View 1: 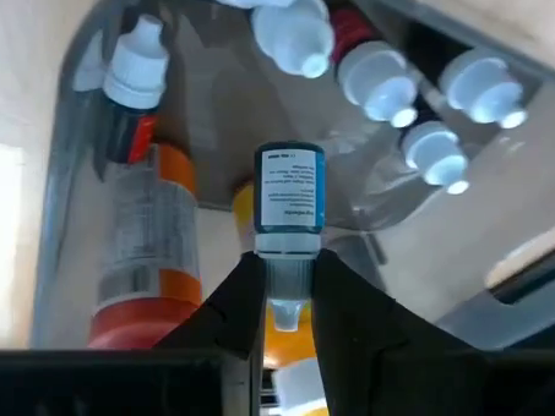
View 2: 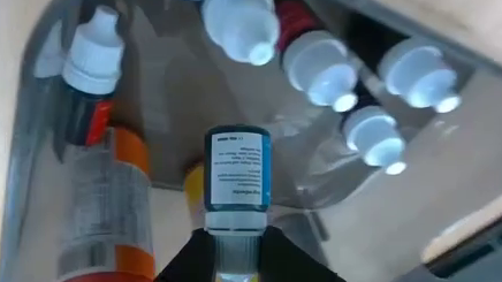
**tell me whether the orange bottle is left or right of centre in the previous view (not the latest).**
left

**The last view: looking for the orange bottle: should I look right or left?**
left

